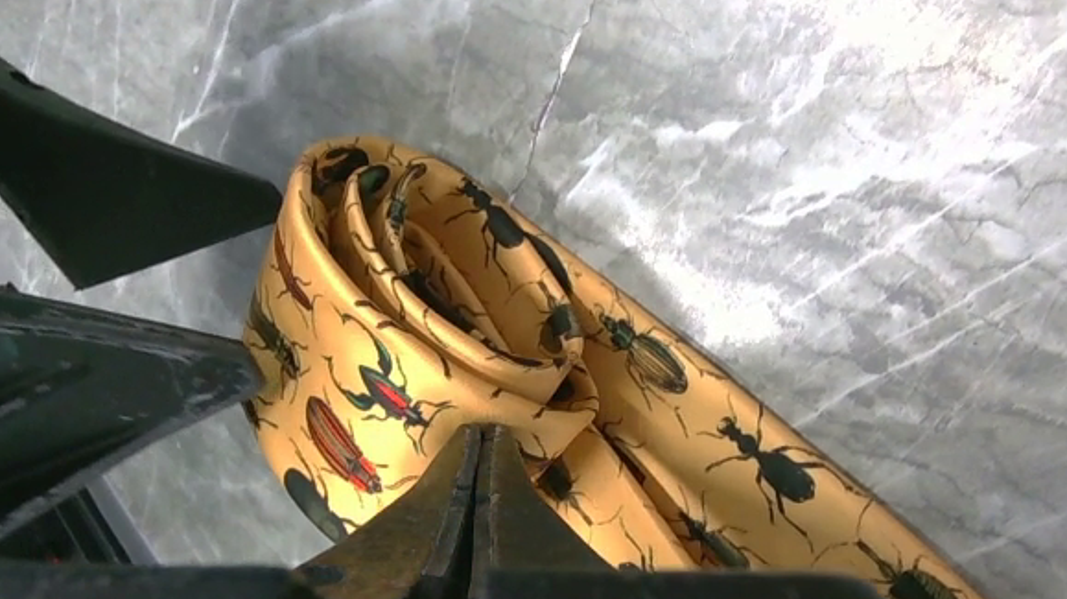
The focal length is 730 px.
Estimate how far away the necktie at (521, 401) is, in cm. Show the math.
Actual size ≈ 15.7 cm
Edges: (252, 297), (950, 568)
Apparent size = √((950 − 252)² + (568 − 297)²) = 749 px
Distance = focal length × actual size / apparent size = 730 × 15.7 / 749 = 15.3 cm
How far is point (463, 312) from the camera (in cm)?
16.4
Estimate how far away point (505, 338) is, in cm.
16.5
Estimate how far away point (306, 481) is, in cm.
16.9
